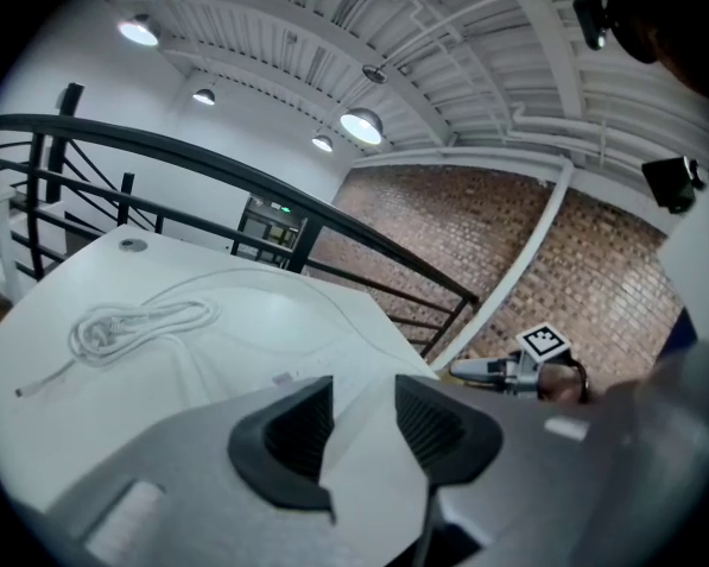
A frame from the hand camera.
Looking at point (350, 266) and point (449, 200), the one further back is point (350, 266).
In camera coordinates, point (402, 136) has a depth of 9.6 feet.
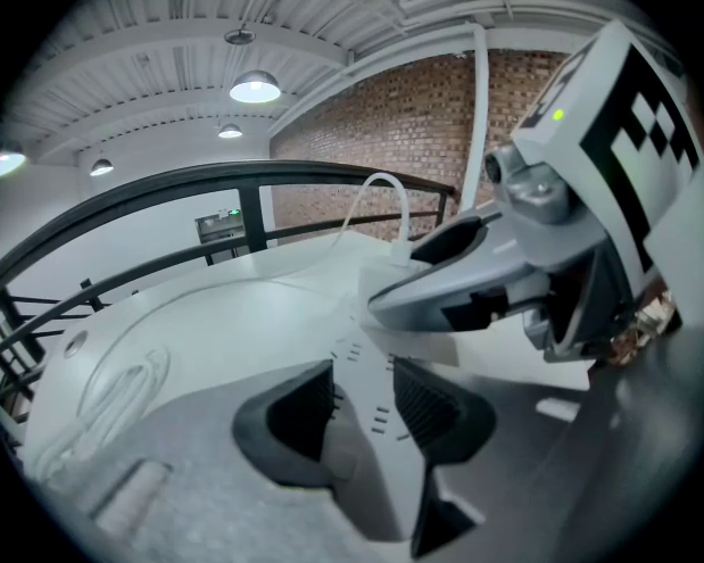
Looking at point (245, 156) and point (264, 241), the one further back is point (245, 156).
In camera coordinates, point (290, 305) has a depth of 0.7 feet.
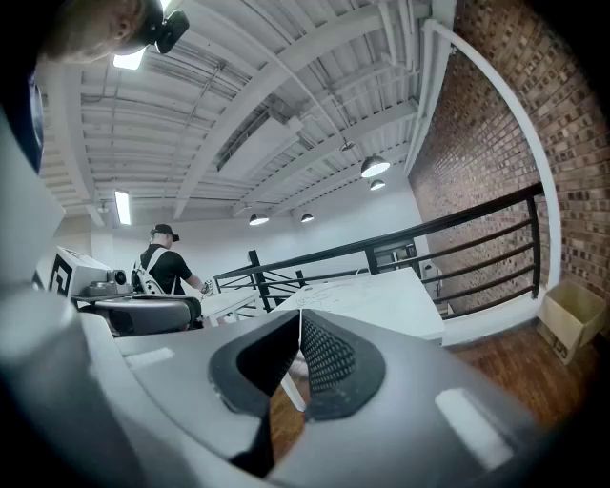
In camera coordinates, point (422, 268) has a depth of 13.3 feet.
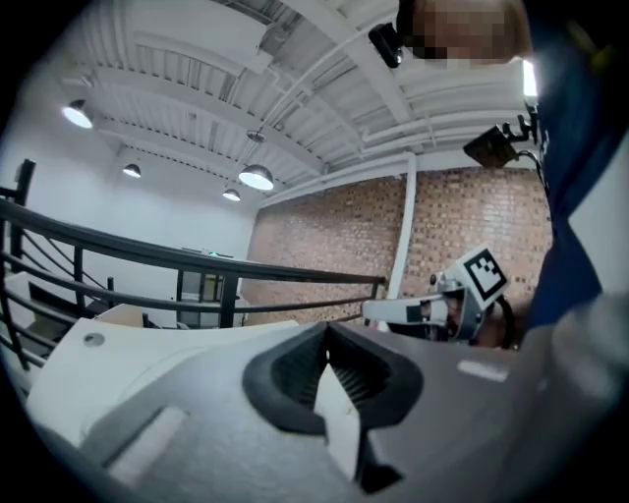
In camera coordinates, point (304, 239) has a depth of 9.4 feet.
